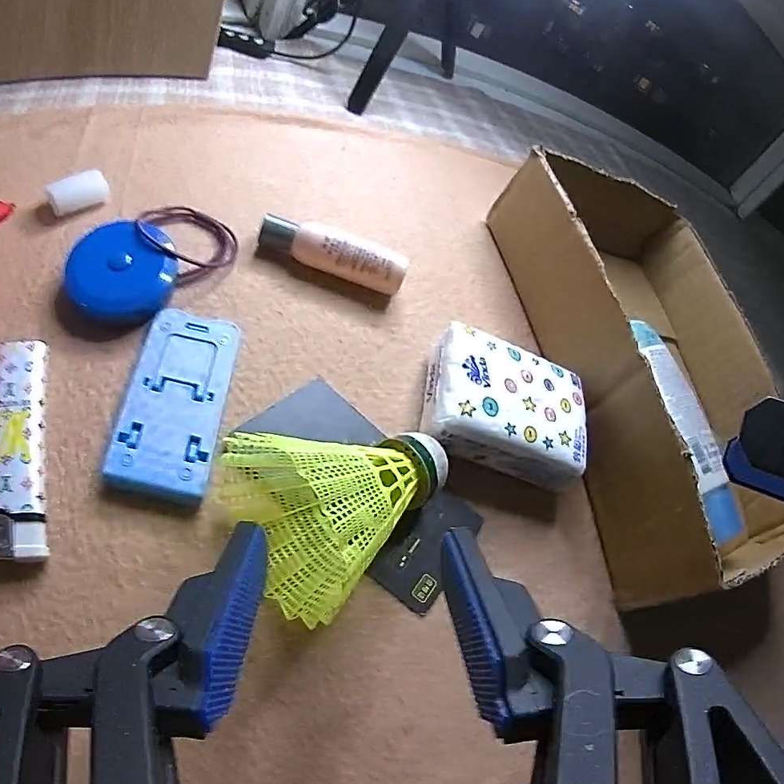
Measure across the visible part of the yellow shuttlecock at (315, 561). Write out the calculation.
Actual span ≈ 5.8 cm
Endpoints: (312, 629), (323, 442)
Span in pixels = sqrt((323 - 312)^2 + (629 - 442)^2) = 187 px
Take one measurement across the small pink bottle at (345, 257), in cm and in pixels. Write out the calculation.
Actual span ≈ 7.1 cm
Endpoints: (260, 230), (405, 277)
Span in pixels = sqrt((405 - 260)^2 + (277 - 230)^2) = 152 px
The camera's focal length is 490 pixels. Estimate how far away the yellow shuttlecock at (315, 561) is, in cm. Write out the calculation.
Depth = focal length * actual span / span in pixels = 490 * 5.8 / 187 = 15.2 cm
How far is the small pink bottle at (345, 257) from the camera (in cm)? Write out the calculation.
Depth = focal length * actual span / span in pixels = 490 * 7.1 / 152 = 22.9 cm
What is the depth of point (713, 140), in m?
0.582
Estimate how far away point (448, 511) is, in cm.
19.5
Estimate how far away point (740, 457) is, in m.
0.129
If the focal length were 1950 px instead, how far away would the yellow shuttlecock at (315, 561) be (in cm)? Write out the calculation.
Depth = focal length * actual span / span in pixels = 1950 * 5.8 / 187 = 60.5 cm
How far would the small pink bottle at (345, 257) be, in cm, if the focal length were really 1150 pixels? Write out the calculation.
Depth = focal length * actual span / span in pixels = 1150 * 7.1 / 152 = 53.7 cm
